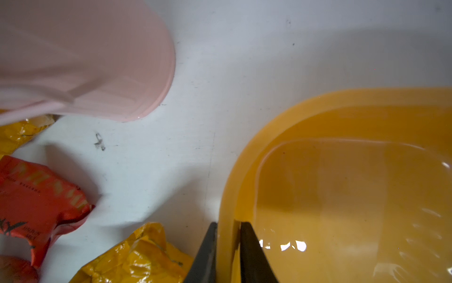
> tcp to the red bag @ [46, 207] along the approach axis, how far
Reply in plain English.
Along where the gripper points, the separation between its tips and the red bag @ [46, 207] is 2.1cm.
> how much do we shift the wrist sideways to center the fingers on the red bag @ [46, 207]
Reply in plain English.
The lateral shift required before the jaws line up with the red bag @ [46, 207] is 13.5cm left.
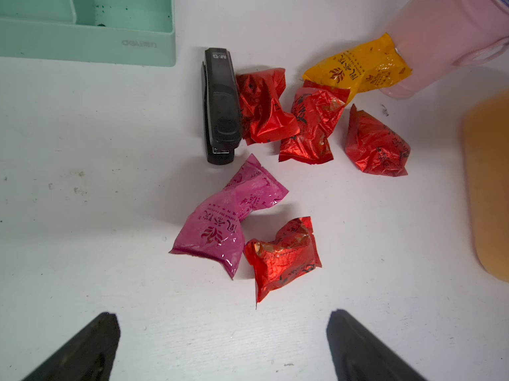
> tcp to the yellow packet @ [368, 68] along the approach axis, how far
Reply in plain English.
Along where the gripper points, the separation between its tips and the yellow packet @ [368, 68] is 20.3cm.
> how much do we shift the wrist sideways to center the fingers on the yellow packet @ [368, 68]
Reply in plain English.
The lateral shift required before the jaws line up with the yellow packet @ [368, 68] is 15.1cm right.
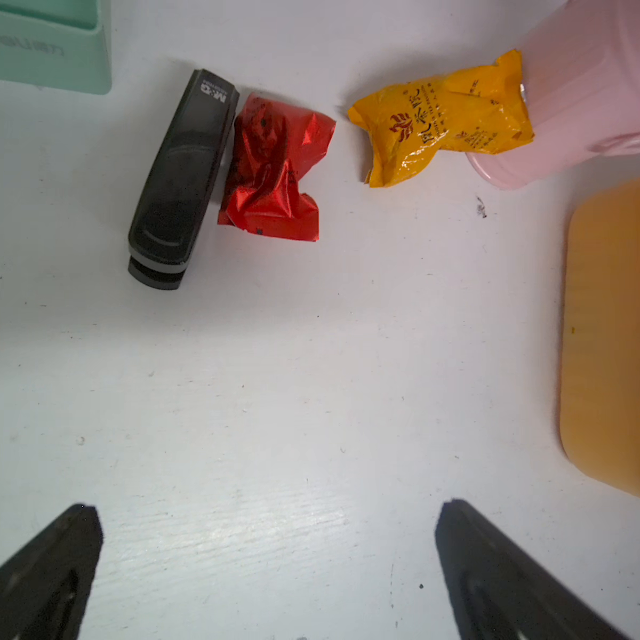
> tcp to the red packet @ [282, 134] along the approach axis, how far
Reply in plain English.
Along where the gripper points, the separation between its tips and the red packet @ [282, 134] is 14.3cm.
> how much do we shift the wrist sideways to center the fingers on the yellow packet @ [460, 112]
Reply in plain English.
The lateral shift required before the jaws line up with the yellow packet @ [460, 112] is 11.3cm right.
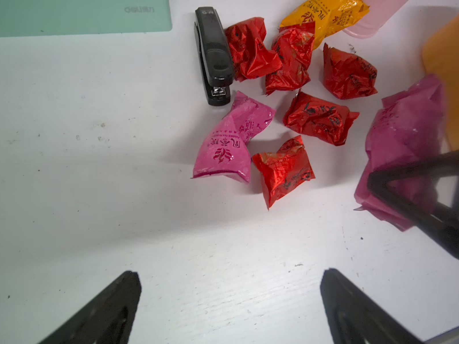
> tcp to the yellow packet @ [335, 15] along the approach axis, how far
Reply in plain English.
Along where the gripper points, the separation between its tips and the yellow packet @ [335, 15] is 24.5cm.
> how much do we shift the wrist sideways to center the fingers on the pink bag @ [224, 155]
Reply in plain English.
The lateral shift required before the jaws line up with the pink bag @ [224, 155] is 0.7cm left.
